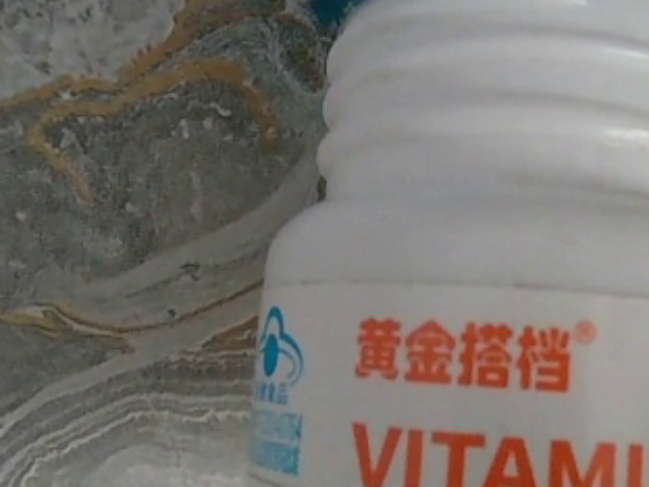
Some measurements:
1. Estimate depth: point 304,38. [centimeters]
Around 10.8 cm.
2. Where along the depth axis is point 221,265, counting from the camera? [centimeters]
I'd say 11.6 cm.
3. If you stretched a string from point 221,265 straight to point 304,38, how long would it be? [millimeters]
Approximately 32 mm.
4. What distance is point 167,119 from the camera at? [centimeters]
Point 167,119 sits about 11.1 cm away.
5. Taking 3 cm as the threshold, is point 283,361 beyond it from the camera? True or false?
True.
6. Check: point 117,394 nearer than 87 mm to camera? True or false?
False.
